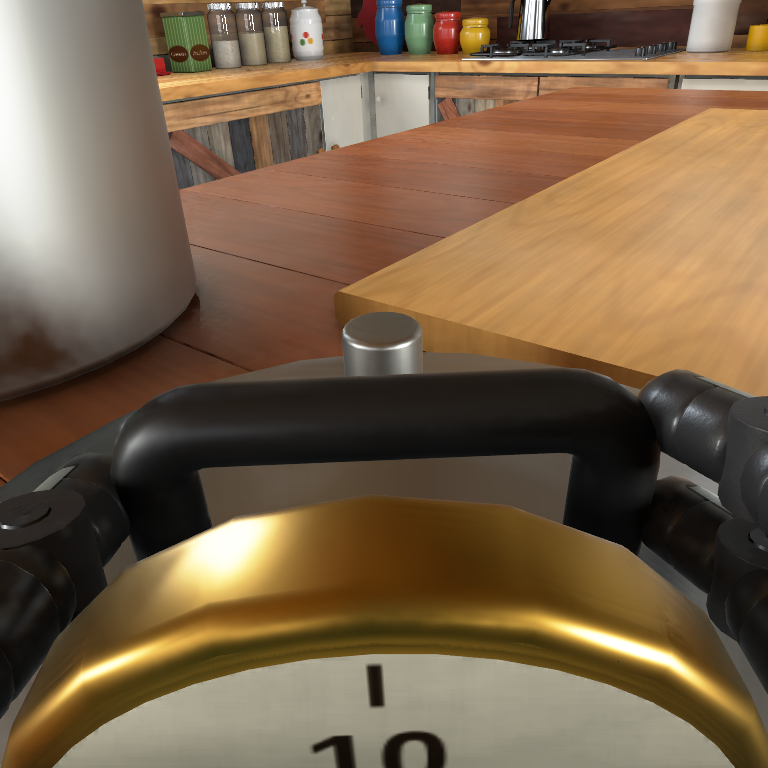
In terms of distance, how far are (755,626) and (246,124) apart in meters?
2.520

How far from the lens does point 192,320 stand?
39.0 centimetres

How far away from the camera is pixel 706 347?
0.935 ft

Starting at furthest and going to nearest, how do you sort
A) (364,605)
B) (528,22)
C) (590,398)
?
1. (528,22)
2. (590,398)
3. (364,605)

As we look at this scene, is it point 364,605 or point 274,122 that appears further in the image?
point 274,122

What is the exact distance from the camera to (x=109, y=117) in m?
0.305

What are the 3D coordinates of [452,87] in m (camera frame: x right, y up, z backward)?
(0.279, 1.208, -2.550)

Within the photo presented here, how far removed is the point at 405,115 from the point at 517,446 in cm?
290.3

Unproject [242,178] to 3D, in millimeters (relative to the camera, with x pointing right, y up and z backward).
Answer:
(-167, 242, -739)

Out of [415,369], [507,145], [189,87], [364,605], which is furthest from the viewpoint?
[189,87]

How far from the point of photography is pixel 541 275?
37.0 cm

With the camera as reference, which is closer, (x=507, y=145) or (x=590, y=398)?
(x=590, y=398)

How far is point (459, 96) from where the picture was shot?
8.361ft

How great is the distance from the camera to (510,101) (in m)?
2.440

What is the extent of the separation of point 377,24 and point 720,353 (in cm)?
324.9

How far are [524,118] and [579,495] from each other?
105.4 cm

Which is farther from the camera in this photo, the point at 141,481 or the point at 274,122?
the point at 274,122

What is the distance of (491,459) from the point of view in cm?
15.9

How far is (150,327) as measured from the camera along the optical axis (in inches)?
13.98

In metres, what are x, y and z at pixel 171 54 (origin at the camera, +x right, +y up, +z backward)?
(-0.865, 1.342, -2.550)

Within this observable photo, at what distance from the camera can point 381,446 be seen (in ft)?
0.362

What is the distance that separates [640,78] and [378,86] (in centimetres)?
114.5

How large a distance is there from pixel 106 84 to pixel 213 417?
0.865ft
